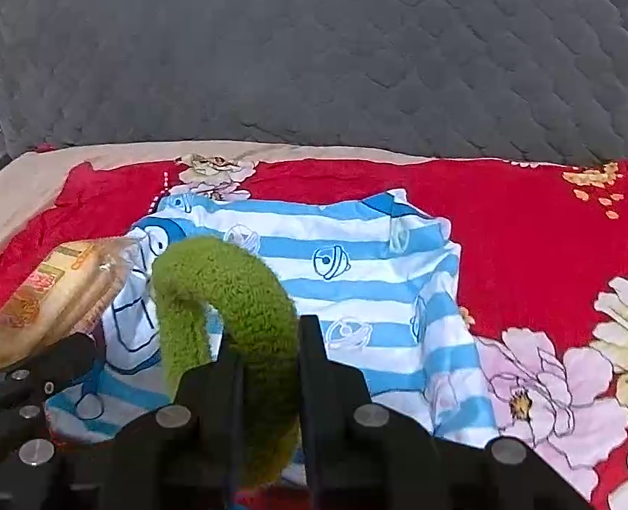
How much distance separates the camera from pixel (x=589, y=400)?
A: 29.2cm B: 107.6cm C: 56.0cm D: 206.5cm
A

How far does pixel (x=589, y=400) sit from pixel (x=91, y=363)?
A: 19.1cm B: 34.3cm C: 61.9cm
B

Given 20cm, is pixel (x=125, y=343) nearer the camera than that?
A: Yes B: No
B

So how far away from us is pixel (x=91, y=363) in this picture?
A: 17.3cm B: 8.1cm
A

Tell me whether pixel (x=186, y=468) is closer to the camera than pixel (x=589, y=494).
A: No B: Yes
B

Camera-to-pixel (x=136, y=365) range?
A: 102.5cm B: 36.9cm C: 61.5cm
B

